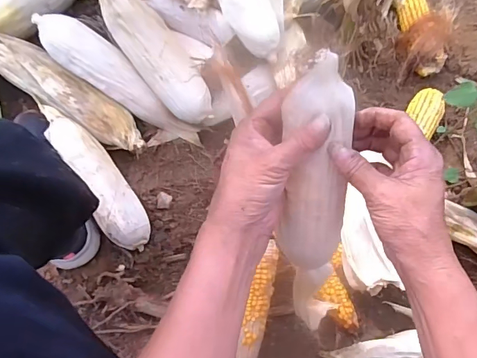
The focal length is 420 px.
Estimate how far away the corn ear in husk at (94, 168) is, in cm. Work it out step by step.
Endpoints: (50, 106), (137, 249)
True size ≈ 25.0 cm
Size in the image = √((137 - 50)² + (249 - 106)²) = 167 px
Depth = focal length · true size / size in the image = 420 · 25.0 / 167 = 62.9 cm
